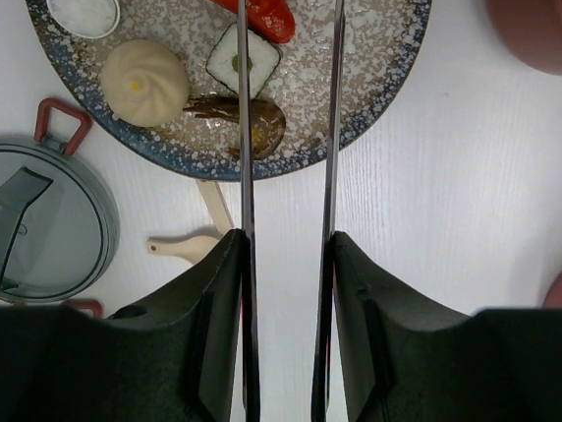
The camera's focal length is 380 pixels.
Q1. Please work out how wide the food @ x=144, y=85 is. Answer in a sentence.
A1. From the image, the width of the food @ x=144, y=85 is estimated at 5.7 centimeters.

